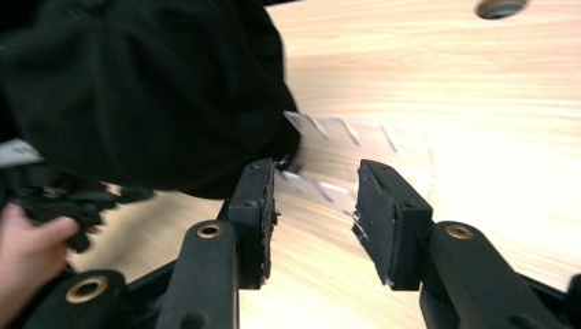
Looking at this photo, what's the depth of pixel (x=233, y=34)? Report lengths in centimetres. 22.8 centimetres
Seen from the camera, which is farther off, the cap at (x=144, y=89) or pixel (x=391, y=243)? The cap at (x=144, y=89)
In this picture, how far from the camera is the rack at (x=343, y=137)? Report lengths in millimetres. 314 millimetres
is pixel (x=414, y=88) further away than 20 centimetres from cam Yep
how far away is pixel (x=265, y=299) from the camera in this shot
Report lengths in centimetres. 29.2 centimetres
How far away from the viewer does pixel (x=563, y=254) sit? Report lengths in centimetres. 20.4 centimetres
